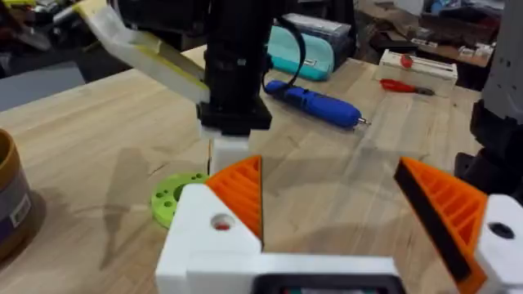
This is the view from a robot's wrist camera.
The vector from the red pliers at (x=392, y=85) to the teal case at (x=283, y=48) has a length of 0.292m.
